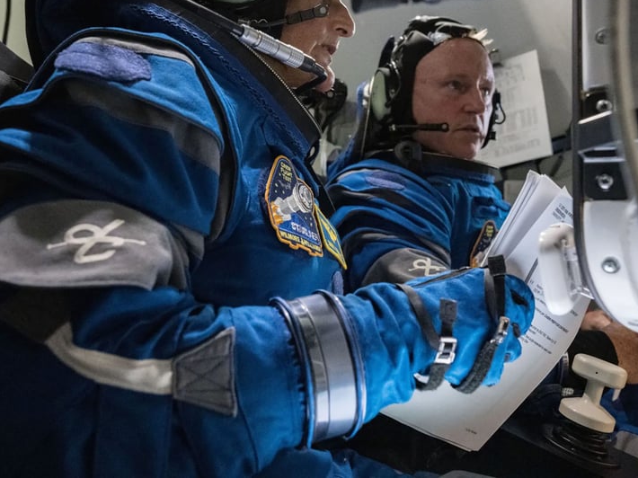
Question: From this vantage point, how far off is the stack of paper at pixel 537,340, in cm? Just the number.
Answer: 67.0

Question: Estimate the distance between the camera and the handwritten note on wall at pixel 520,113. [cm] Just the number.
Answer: 132.4

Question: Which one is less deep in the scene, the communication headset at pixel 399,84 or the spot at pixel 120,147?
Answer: spot at pixel 120,147

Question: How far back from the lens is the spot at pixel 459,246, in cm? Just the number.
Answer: 98.1

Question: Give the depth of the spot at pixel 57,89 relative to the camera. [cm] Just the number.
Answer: 47.8

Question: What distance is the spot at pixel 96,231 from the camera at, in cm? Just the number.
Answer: 44.0

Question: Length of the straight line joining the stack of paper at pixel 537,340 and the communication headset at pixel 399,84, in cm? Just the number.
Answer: 54.7

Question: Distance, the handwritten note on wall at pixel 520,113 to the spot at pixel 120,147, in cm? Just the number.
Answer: 101.4

